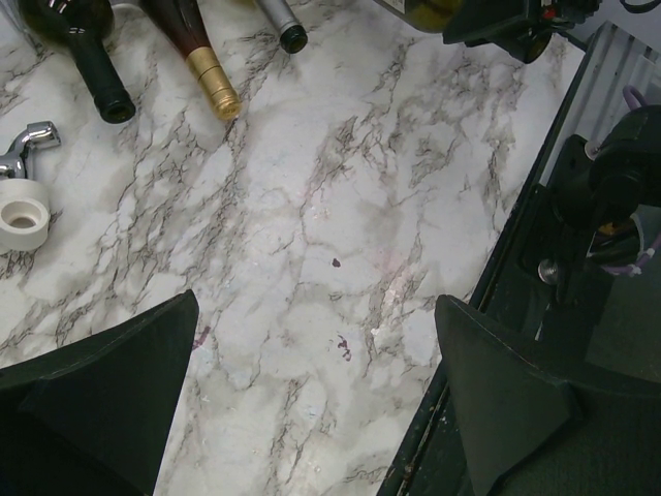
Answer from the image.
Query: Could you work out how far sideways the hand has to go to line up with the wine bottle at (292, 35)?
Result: 3.4 centimeters left
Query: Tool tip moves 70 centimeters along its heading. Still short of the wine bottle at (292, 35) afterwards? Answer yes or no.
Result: no
